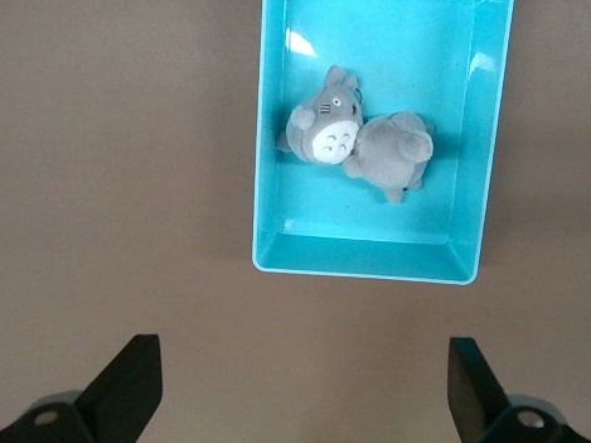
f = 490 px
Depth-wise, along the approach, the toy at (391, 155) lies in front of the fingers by 36.2 cm.
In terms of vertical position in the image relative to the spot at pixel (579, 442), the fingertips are further up.
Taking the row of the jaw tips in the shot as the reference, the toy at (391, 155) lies above it.
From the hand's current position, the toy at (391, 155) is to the right.
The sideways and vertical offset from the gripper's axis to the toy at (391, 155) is 6.9 cm right and 5.7 cm up.
